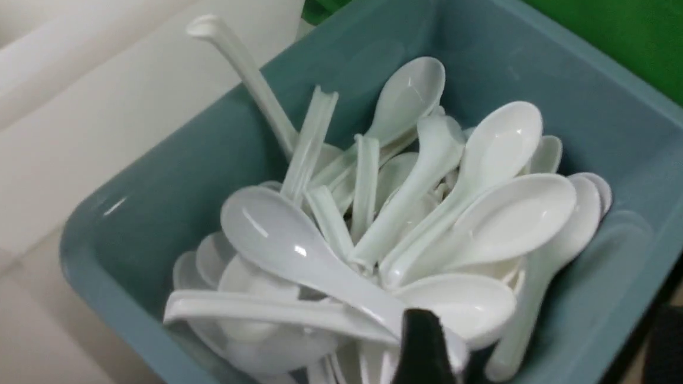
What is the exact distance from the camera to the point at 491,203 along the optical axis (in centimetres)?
28.1

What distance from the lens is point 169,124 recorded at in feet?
1.079

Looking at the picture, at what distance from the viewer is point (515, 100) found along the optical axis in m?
0.333

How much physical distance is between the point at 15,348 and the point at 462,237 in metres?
0.242

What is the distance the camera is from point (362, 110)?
1.132 feet

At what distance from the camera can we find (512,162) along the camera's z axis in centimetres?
29.9

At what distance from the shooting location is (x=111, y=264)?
0.243 m

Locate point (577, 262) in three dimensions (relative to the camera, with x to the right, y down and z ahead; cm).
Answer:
(13.5, 4.0, 30.3)

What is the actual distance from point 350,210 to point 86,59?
0.457 ft

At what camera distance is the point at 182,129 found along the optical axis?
0.254m

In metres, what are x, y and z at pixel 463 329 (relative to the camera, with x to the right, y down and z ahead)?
(0.053, 0.060, 0.230)

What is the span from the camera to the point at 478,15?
30.8cm

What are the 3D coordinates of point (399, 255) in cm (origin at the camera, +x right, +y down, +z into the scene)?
(2.7, 3.0, 25.4)

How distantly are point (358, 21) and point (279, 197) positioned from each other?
0.112 meters

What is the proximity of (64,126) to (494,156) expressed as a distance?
224 millimetres

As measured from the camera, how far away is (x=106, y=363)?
0.941 ft

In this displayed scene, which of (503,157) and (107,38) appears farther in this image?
(503,157)

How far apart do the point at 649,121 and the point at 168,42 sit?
0.256 metres

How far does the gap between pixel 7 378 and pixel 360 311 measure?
0.633 ft

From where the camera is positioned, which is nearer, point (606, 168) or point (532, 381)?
point (532, 381)

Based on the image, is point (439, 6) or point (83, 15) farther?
point (439, 6)
